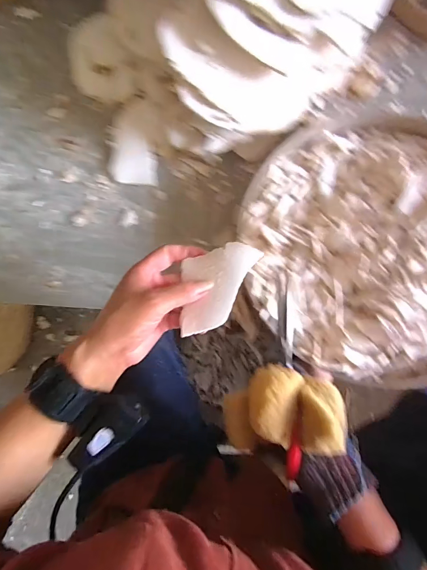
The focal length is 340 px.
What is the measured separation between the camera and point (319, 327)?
0.374 meters

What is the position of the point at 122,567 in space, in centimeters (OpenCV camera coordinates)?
(-5.2, 16.1, 19.3)

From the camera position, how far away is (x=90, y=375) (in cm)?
28.1

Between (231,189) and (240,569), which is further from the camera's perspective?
(231,189)

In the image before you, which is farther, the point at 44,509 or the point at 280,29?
the point at 44,509

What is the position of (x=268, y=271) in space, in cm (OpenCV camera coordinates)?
(6.3, -1.5, 38.9)

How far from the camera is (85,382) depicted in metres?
0.280

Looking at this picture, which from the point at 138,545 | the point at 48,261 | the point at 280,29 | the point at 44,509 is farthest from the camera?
the point at 44,509

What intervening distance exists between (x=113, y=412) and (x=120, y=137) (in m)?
0.356

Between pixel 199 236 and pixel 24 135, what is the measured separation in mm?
287

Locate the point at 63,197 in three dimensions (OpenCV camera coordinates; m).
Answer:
(-0.203, -0.118, 0.457)

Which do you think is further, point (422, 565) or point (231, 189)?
point (231, 189)

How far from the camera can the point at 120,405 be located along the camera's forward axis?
282 mm

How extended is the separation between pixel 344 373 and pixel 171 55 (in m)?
0.380

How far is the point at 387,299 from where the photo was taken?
1.168 ft

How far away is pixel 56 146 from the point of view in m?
0.467

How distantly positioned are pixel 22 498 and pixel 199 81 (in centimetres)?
42.8

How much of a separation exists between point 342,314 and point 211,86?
0.914ft

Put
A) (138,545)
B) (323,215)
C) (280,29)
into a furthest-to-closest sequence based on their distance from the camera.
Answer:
(323,215), (280,29), (138,545)

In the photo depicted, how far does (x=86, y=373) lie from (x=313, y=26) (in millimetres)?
388

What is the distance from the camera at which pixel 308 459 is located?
0.920 ft

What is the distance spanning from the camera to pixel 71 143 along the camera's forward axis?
0.465m

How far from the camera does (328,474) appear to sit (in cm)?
27.6
